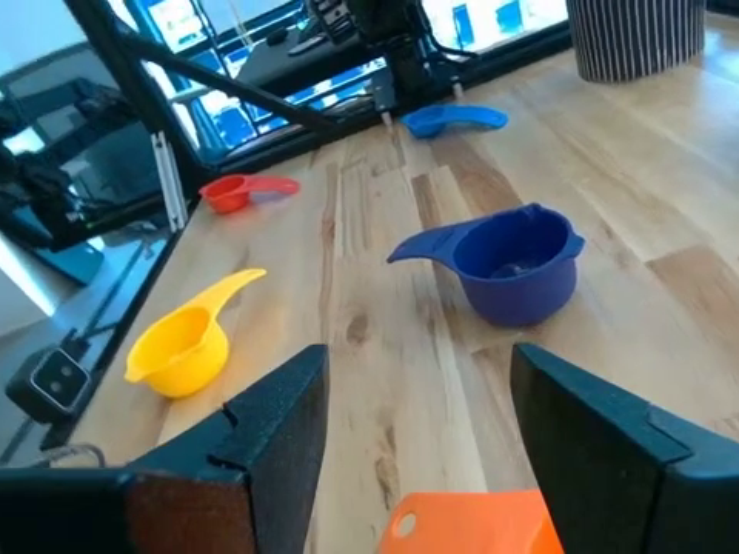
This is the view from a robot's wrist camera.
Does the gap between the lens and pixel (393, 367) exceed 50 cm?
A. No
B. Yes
A
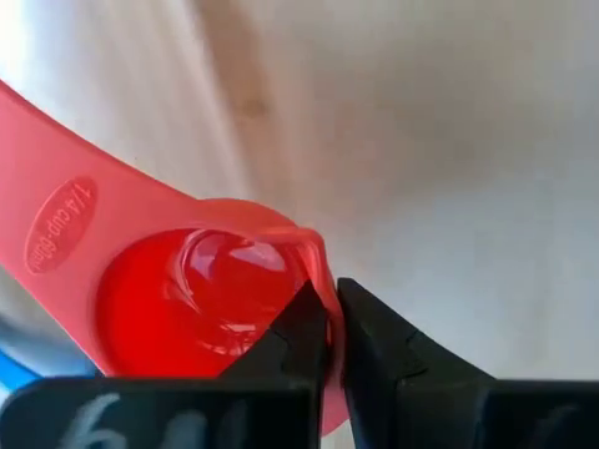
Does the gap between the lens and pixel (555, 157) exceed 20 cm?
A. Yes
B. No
B
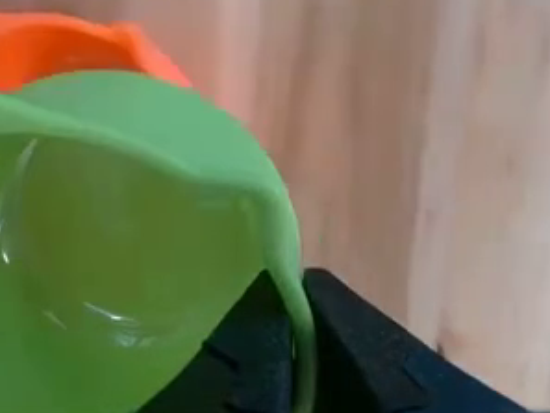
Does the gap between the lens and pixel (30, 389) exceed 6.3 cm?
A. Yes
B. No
A
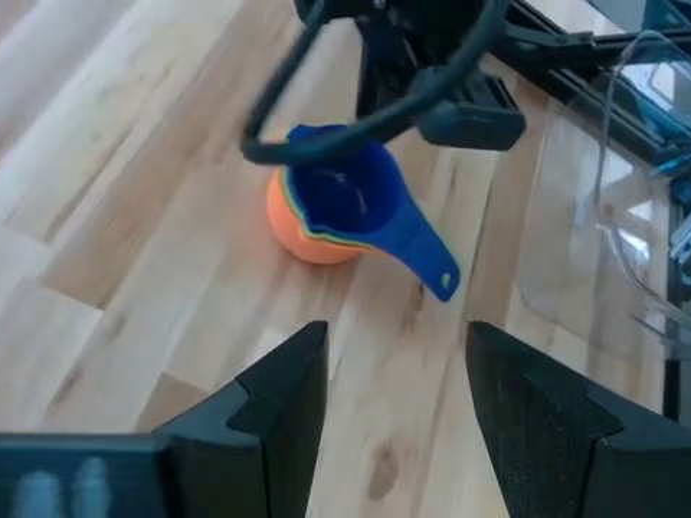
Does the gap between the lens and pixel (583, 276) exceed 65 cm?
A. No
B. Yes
A
